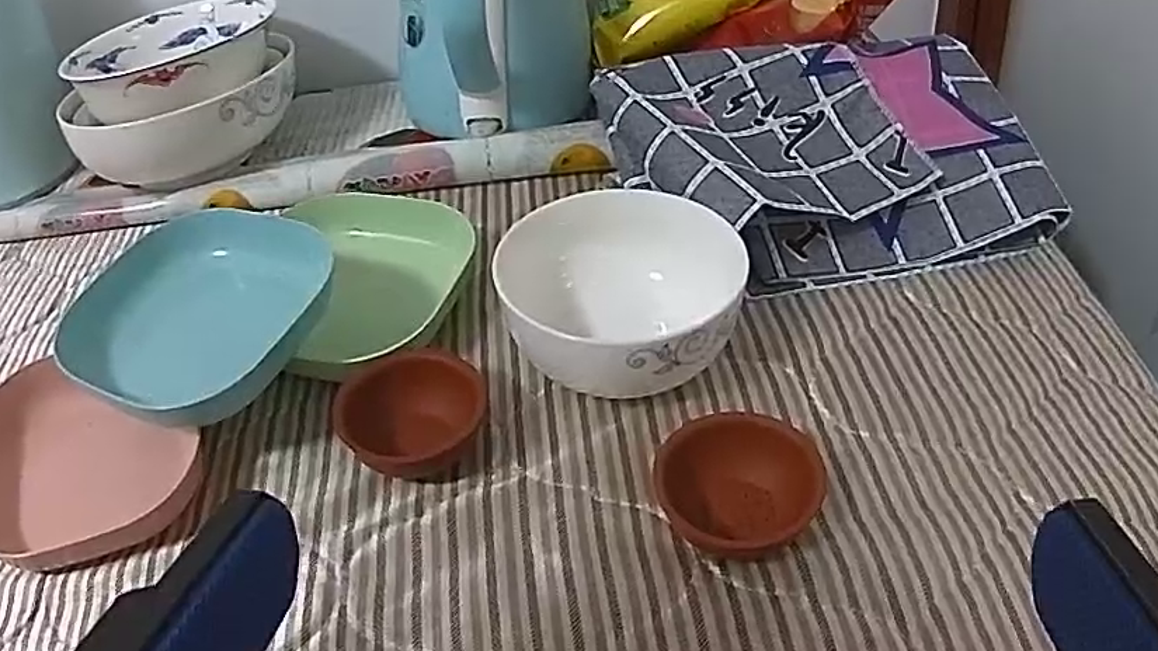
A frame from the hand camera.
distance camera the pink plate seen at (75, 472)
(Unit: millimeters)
Maybe 359 millimeters.
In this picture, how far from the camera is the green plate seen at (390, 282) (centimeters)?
Close to 49.3 centimeters.
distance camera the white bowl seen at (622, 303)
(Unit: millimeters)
Looks like 457 millimeters.
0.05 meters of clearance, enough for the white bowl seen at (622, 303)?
Nope.
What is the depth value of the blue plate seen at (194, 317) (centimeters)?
Depth: 40.9 centimeters.
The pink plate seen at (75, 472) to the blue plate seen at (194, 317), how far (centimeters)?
roughly 10.8 centimeters
